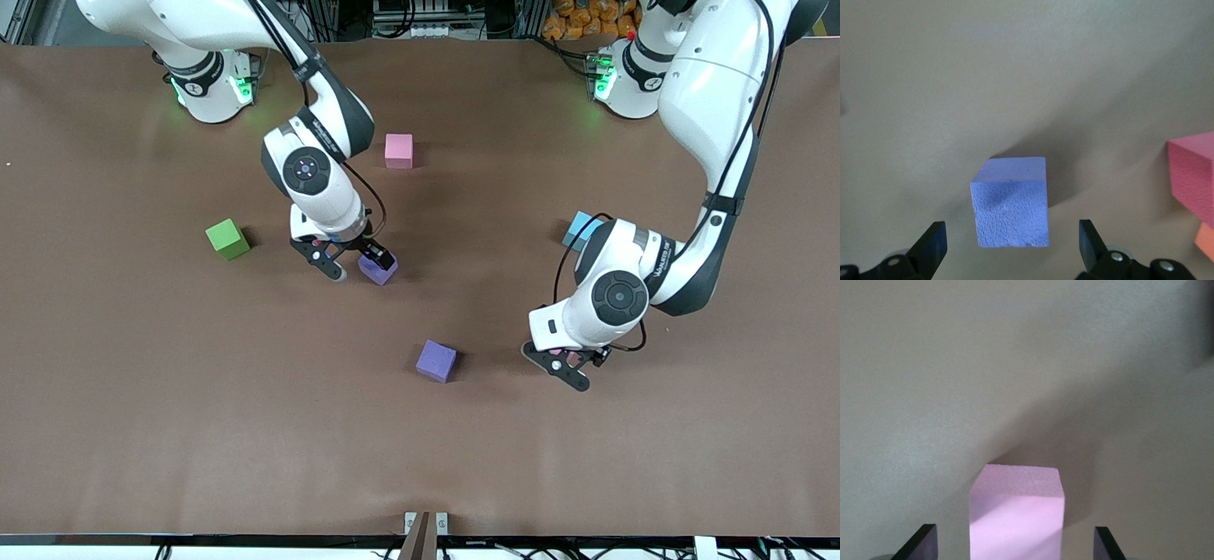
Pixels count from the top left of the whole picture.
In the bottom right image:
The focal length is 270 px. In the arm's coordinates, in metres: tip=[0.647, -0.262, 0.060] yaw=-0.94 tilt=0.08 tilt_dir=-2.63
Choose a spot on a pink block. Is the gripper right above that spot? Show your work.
Pink block: at (1015, 533)
Where the gripper would land: (1016, 539)
Gap right in the image ≈ -0.001 m
Gap up in the image ≈ 0.004 m
Image right, in the arm's axes = (cos(yaw), sin(yaw)) = (cos(-0.94), sin(-0.94)) = (0.590, -0.808)
Image up, in the arm's axes = (-sin(yaw), cos(yaw)) = (0.808, 0.590)
Move = gap right * image right + gap up * image up = -0.001 * (0.590, -0.808) + 0.004 * (0.808, 0.590) = (0.003, 0.003) m
New position = tip + move = (0.647, -0.262) + (0.003, 0.003) = (0.650, -0.259) m
Length of the move = sqrt(0.003^2 + 0.003^2) = 0.004 m
Lined up (within 0.02 m)? 0.004 < 0.02, so yes
